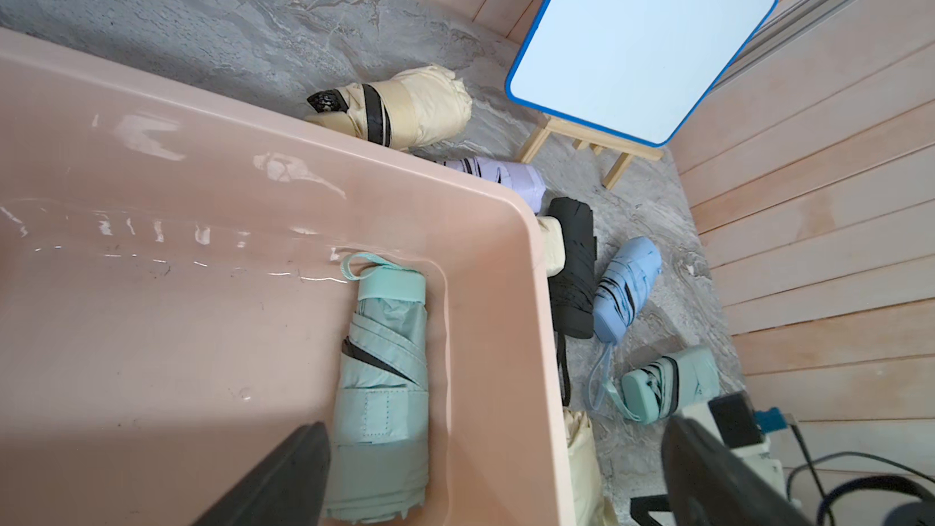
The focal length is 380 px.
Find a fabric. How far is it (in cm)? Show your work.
Pixel: (378, 475)
Opposite edges: (339, 386), (427, 393)
Span in the image = √((427 − 339)² + (393 − 386)²) = 88 px
Real span ≈ 5.9 cm
Distance from the camera = focal length × real span / span in the image = 380 × 5.9 / 88 = 25.5 cm
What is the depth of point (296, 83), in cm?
34.7
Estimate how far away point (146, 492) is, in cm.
20.9
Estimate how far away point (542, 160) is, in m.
0.51
